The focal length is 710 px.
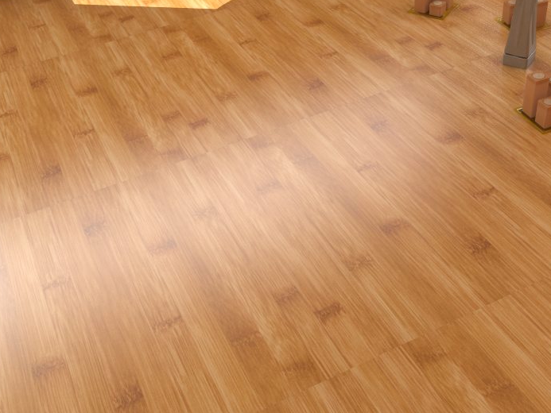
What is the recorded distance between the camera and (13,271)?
5.61ft

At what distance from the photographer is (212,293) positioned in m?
1.59

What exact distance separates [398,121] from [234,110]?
50 centimetres

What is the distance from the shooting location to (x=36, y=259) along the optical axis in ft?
5.69

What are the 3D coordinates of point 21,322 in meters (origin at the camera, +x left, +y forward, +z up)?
(0.56, 1.58, -0.26)

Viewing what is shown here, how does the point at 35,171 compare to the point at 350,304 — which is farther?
the point at 35,171

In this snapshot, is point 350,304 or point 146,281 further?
point 146,281

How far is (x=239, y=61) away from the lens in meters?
2.37

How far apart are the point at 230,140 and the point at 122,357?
765mm

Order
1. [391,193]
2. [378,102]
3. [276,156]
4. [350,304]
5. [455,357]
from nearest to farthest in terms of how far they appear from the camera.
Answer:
[455,357], [350,304], [391,193], [276,156], [378,102]

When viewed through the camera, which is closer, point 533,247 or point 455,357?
point 455,357

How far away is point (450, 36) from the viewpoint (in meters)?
2.35

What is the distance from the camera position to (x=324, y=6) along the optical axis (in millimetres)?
2614

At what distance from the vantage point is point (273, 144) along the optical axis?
6.52 feet

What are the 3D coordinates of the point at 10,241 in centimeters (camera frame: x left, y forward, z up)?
(67, 179, -9)

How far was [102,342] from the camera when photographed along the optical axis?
4.98 ft

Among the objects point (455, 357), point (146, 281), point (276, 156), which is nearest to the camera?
point (455, 357)

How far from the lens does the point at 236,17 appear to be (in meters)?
2.62

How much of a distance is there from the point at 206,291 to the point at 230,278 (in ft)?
0.21

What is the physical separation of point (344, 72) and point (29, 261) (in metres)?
1.12

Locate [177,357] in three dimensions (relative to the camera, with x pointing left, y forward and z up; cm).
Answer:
(20, 146, -31)

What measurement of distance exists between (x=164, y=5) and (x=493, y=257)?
1.74 m

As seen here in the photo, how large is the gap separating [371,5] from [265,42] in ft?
1.48
